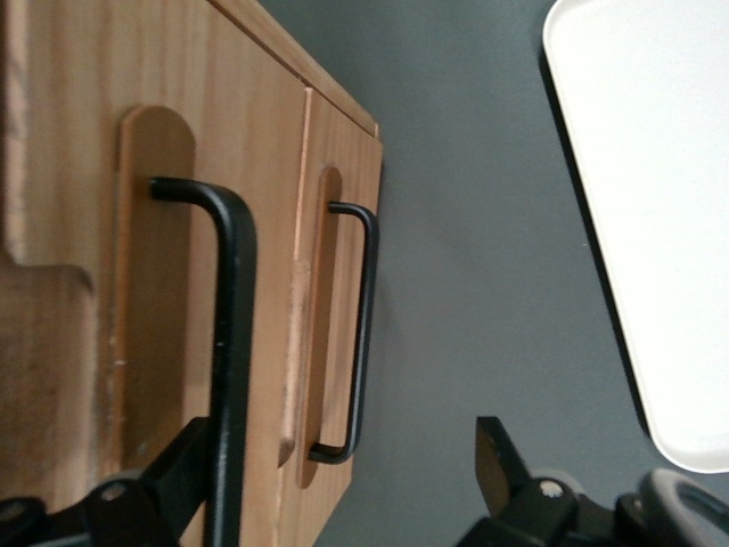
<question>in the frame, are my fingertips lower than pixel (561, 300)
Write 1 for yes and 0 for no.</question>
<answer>1</answer>
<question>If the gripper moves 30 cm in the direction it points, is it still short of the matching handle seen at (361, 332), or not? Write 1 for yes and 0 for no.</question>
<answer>0</answer>
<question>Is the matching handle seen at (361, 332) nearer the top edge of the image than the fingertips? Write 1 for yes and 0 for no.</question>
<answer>1</answer>
